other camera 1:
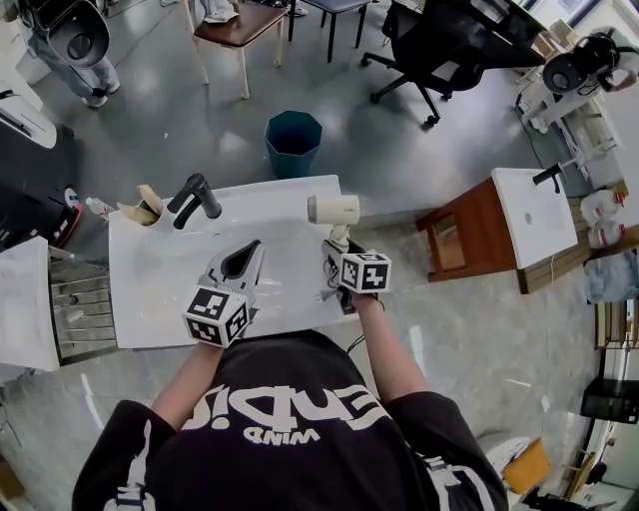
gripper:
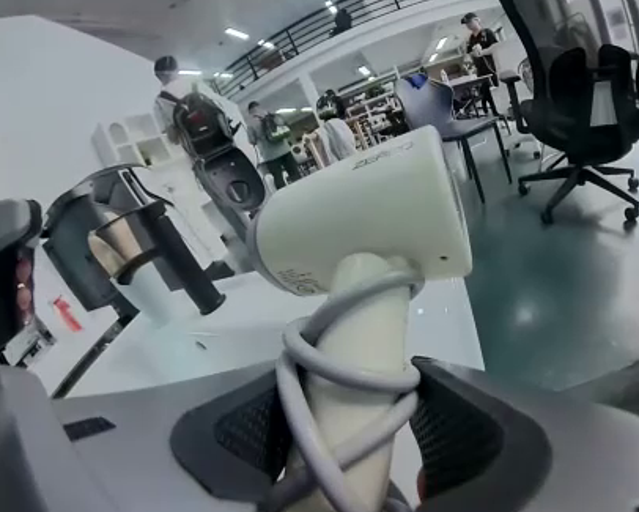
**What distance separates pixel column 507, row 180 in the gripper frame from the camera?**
around 1.178 m

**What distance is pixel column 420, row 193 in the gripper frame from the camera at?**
around 0.076 m

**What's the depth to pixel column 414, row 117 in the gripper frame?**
around 1.232 m

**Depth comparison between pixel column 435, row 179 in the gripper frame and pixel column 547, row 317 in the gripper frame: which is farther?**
pixel column 547, row 317 in the gripper frame

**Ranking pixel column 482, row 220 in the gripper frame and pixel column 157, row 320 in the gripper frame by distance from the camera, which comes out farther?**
pixel column 482, row 220 in the gripper frame

